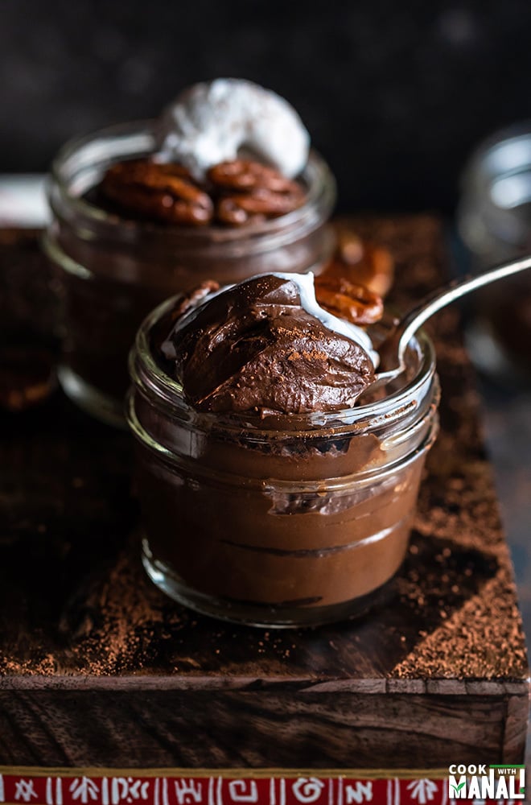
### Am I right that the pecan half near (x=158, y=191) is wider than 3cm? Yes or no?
No.

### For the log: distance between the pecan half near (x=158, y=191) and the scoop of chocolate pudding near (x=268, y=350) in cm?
9.6cm.

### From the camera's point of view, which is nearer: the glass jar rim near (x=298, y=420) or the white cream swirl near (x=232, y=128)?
The glass jar rim.

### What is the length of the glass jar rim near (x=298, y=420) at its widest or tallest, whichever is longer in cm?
6.4cm.

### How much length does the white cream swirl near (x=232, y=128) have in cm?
4.1cm.

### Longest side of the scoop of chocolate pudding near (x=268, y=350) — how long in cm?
4.6cm.

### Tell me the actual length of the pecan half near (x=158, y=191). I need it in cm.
3.0cm.

